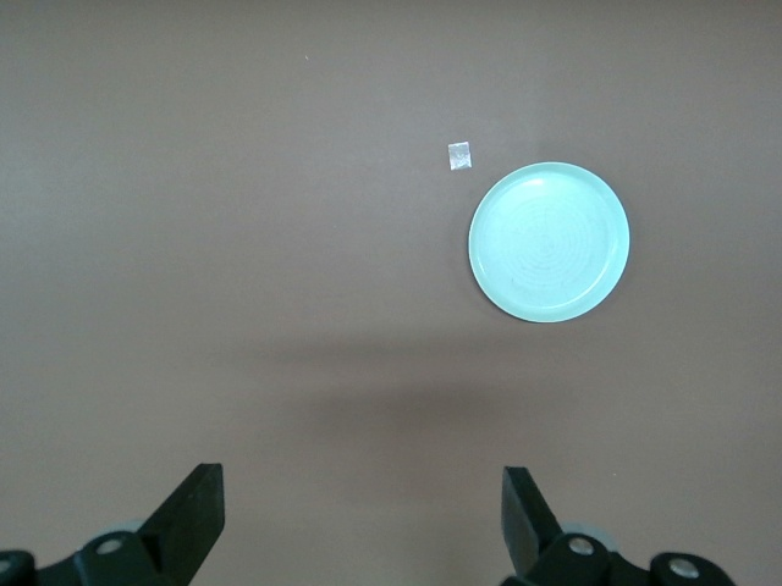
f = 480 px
Q1. Suppose the image were accidentally flipped top-to-bottom. On which side of centre would the plate @ (550,231) then be, left or right?
A1. right

Q2. Taking min over x of the image's centre point and the plate @ (550,231), which would be picked, the centre or the object?
A2. the centre

